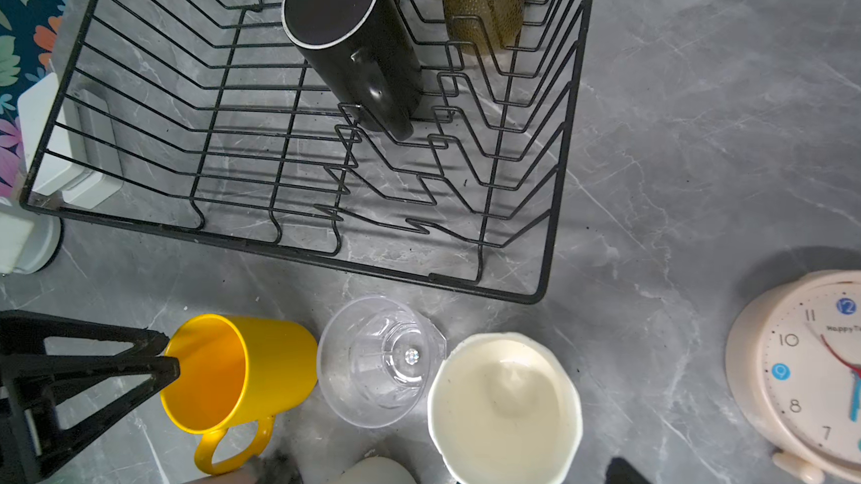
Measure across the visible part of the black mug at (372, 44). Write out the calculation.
Actual size ≈ 7.2 cm
Edge pixels: (325, 83), (401, 21)
Apparent size = sqrt((401 - 325)^2 + (83 - 21)^2) = 98 px
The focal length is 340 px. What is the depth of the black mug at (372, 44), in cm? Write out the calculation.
Depth = focal length * actual size / apparent size = 340 * 7.2 / 98 = 25.0 cm
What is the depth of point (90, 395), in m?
0.397
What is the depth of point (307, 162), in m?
0.361
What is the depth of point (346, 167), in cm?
34.4
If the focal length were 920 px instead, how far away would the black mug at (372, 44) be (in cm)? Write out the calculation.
Depth = focal length * actual size / apparent size = 920 * 7.2 / 98 = 67.6 cm
